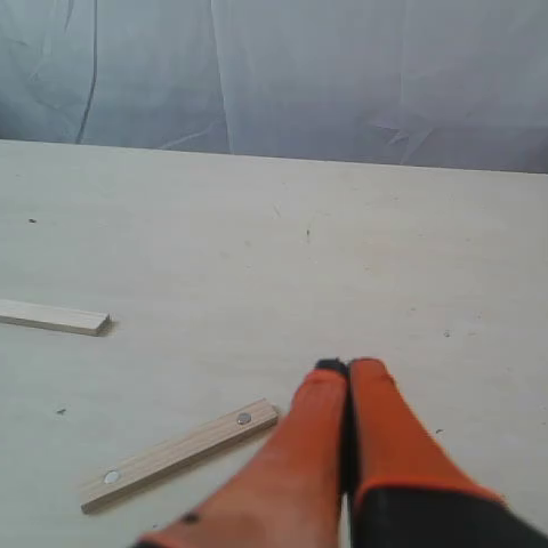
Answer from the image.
Question: A point further along the ray from the plain stick near (x=49, y=316) past the holed stick near (x=179, y=453) lies on which side of the holed stick near (x=179, y=453), right or left?
A) right
B) left
Answer: A) right

Question: If the photo were rotated 180 degrees, which side of the plain stick near (x=49, y=316) would the holed stick near (x=179, y=453) be on, right or left?
A) right
B) left
Answer: B) left

Question: In top-left-origin pixel coordinates, would checking whether the y of the plain stick near (x=49, y=316) is below the y of the holed stick near (x=179, y=453) numerically return true?
A) no
B) yes
Answer: B) yes

